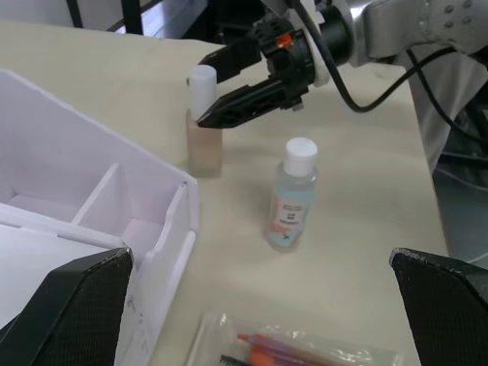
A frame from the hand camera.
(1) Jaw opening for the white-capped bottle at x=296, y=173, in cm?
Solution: 3.2 centimetres
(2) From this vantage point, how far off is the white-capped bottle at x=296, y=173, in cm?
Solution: 28.2 centimetres
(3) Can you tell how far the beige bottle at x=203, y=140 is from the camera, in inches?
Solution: 14.2 inches
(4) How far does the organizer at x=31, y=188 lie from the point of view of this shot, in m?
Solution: 0.323 metres
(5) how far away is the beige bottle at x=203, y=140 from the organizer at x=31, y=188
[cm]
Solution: 15.7 centimetres
